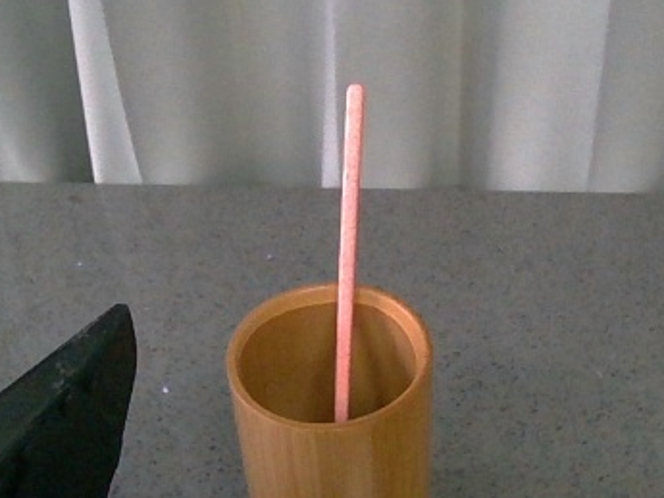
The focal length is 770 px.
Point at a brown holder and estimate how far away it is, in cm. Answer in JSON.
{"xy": [339, 491], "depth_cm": 29.5}
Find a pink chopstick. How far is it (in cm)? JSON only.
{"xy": [353, 164], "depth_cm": 33.3}
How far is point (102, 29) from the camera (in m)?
0.590
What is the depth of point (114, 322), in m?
0.095
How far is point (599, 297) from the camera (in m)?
0.539
